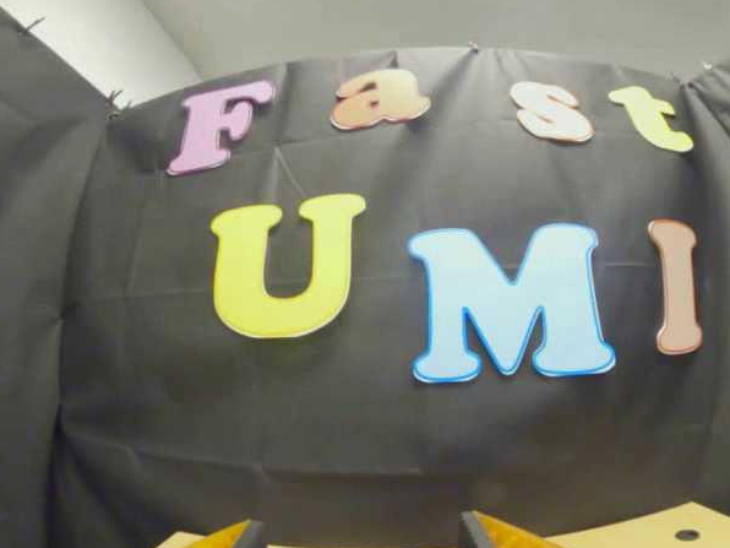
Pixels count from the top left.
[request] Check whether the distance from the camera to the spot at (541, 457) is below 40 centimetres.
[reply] no
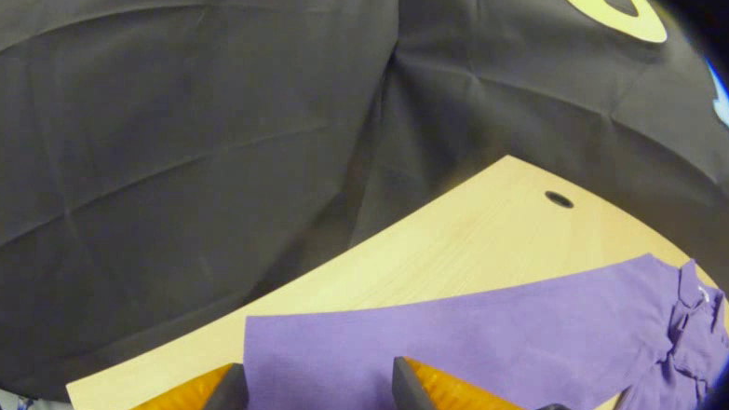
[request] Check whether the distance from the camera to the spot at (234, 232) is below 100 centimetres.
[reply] yes
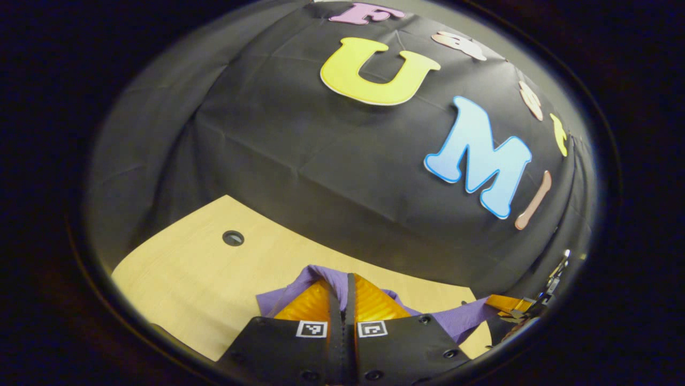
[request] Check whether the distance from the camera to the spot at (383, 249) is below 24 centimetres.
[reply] no
